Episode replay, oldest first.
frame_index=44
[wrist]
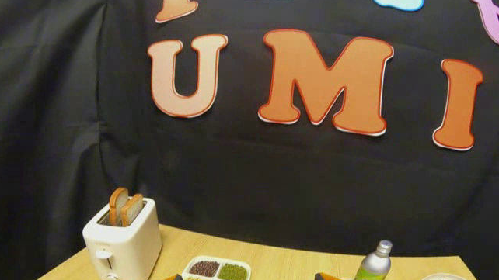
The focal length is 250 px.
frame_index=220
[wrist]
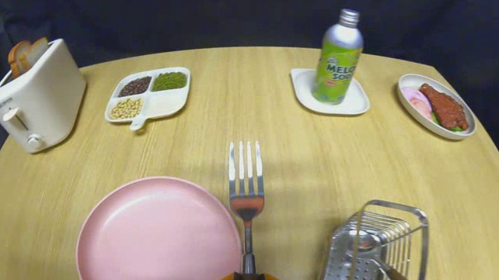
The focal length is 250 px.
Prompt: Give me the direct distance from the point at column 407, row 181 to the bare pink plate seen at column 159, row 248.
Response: approx. 36.2 centimeters

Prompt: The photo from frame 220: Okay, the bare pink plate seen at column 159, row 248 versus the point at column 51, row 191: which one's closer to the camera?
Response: the bare pink plate seen at column 159, row 248

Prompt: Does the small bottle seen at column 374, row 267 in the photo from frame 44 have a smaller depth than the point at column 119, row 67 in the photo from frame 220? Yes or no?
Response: yes

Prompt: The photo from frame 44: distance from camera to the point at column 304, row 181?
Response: approx. 72.4 centimeters

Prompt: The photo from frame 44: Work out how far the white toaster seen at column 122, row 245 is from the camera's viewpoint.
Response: approx. 40.2 centimeters

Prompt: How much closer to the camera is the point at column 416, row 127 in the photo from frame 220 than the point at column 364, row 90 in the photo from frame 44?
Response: 22.6 centimeters

